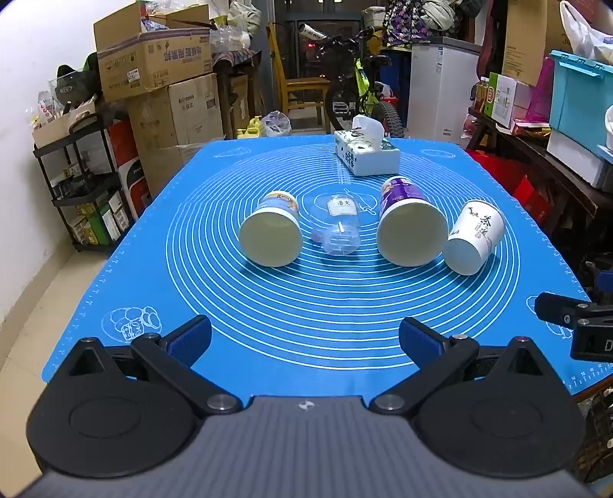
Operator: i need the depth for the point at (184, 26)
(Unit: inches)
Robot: Looks like 35.4 in.
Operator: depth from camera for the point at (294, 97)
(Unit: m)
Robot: Approximately 2.602 m.
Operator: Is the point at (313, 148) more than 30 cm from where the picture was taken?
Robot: Yes.
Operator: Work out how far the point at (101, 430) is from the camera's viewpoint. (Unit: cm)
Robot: It's 3.8 cm away.
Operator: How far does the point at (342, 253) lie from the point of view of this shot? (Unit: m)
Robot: Its depth is about 0.326 m.
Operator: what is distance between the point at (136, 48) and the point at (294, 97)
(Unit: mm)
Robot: Around 2181 mm, point to point.
